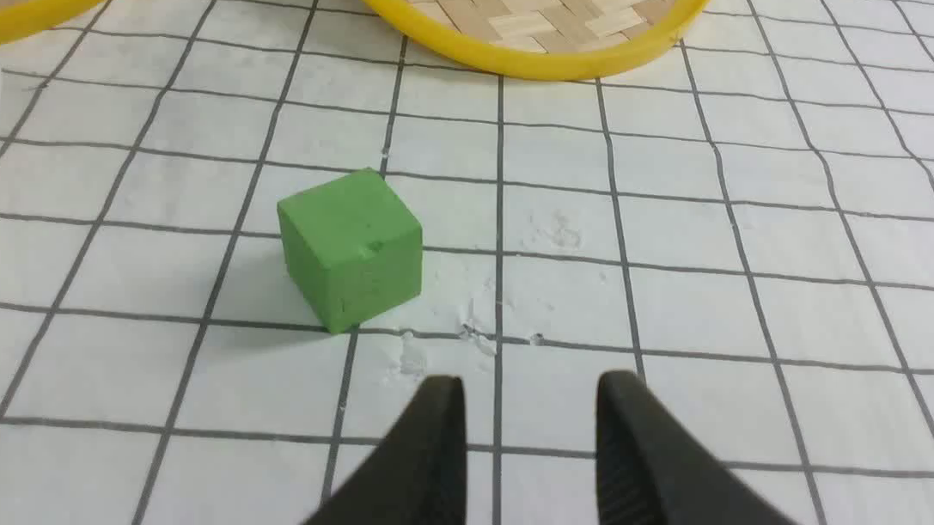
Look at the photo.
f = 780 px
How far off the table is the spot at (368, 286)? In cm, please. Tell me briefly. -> Its height is 1.9 cm.
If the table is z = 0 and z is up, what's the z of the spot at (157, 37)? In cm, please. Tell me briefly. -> Its height is 0.0 cm.
